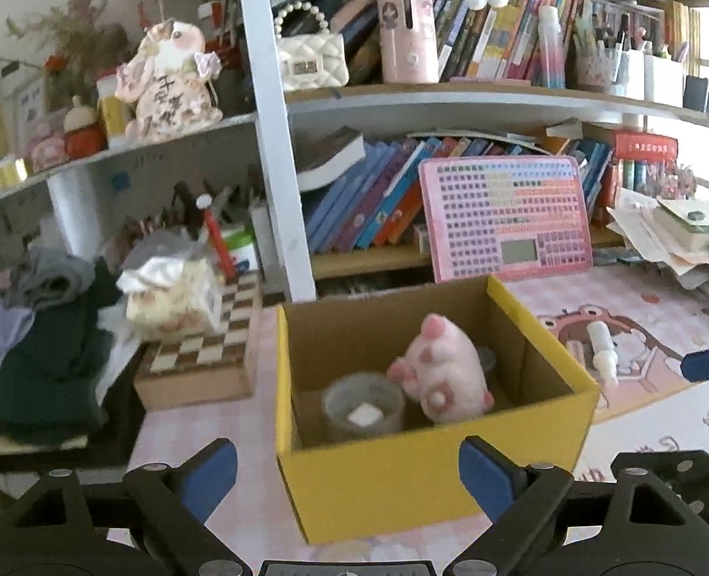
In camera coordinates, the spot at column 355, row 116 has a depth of 853 millimeters.
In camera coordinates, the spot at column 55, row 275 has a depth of 516 millimeters.
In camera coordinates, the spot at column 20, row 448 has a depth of 404 millimeters.
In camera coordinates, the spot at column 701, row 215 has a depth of 598 millimeters.
